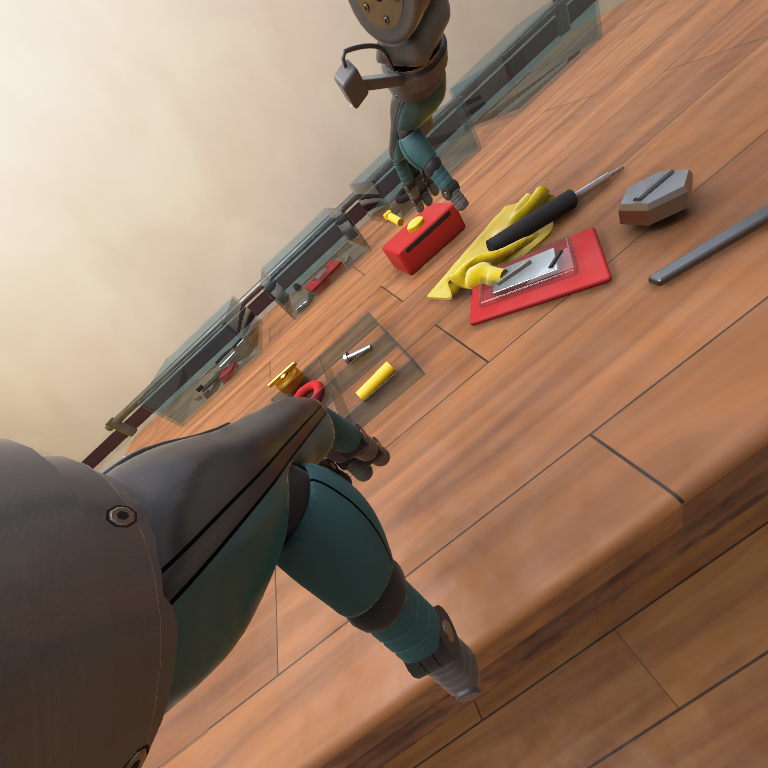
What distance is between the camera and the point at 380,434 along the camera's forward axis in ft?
1.215

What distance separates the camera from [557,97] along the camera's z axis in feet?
2.349

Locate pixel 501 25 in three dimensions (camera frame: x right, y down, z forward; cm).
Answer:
(47.0, -143.5, 119.9)

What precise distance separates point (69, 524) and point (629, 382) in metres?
0.308

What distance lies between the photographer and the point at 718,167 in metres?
0.313

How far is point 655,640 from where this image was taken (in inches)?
24.38

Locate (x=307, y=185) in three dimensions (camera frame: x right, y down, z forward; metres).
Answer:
(-0.320, -0.829, 1.252)

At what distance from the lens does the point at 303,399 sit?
129 mm

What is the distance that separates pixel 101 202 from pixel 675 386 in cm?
164.2

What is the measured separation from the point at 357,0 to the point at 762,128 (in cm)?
42.1

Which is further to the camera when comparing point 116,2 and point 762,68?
point 116,2

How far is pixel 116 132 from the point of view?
1.012 metres

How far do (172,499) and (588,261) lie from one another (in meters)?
0.409

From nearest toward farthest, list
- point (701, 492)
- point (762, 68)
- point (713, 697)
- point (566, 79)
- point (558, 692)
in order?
point (701, 492)
point (762, 68)
point (713, 697)
point (558, 692)
point (566, 79)

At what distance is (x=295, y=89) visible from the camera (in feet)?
3.608

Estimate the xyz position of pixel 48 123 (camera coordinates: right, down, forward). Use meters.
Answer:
(-1.071, -0.831, 0.957)

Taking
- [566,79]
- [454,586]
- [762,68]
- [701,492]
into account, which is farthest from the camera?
[566,79]

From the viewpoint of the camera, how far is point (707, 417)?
19.6 cm

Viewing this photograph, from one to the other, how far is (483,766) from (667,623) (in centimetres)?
50.2

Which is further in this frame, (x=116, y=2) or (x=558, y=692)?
(x=116, y=2)

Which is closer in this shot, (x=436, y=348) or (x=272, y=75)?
(x=436, y=348)

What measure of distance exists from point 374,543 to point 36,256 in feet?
5.572

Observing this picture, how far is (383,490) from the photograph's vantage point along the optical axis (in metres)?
0.316
